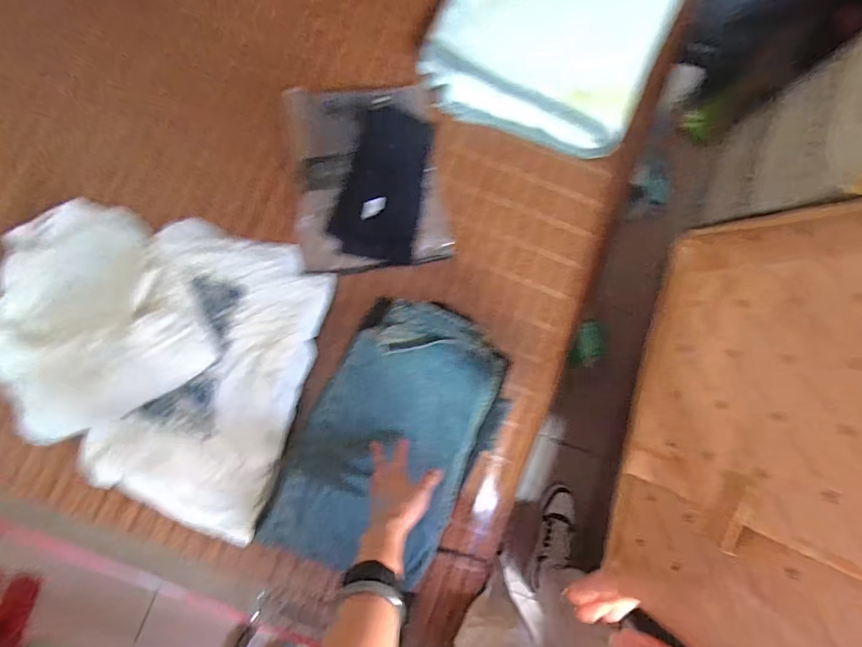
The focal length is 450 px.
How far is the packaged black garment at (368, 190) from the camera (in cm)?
78.6
